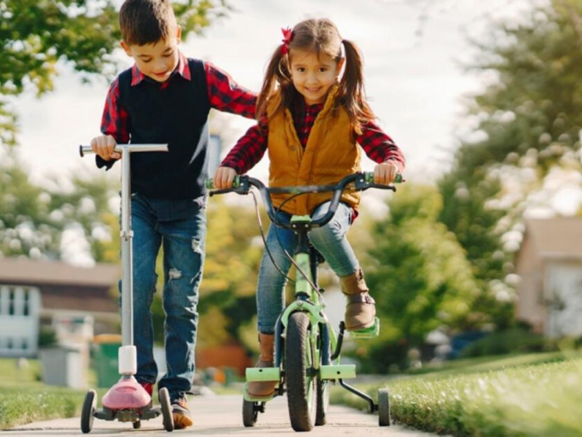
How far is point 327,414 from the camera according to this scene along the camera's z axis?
22.4ft

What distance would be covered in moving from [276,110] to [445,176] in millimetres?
46943

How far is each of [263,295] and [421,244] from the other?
1346 inches

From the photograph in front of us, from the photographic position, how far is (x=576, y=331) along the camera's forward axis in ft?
131

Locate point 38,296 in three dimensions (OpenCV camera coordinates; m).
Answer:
(-15.06, 4.65, 64.40)

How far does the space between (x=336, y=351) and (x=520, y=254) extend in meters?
49.8

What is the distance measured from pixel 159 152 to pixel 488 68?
83.9ft

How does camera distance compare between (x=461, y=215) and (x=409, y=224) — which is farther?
(x=461, y=215)

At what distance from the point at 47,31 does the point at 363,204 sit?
33486 mm

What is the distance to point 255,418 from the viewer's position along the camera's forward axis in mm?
5593

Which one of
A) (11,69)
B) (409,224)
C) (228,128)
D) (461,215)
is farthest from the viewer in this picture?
(461,215)

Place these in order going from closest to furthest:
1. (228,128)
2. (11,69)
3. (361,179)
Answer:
(361,179) < (11,69) < (228,128)

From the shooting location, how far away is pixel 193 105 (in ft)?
18.8

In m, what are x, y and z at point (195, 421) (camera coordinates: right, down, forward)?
(-0.56, 1.18, 6.30)

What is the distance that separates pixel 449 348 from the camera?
4574 centimetres

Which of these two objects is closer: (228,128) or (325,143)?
(325,143)

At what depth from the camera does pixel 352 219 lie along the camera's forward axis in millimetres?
5493

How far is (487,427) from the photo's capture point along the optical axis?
12.8 feet

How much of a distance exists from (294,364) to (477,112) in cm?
2899

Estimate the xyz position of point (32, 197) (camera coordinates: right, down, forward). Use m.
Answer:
(-17.30, -1.39, 72.21)

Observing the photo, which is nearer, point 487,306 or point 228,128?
point 228,128

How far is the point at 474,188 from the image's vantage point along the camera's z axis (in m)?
49.4

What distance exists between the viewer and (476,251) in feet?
168
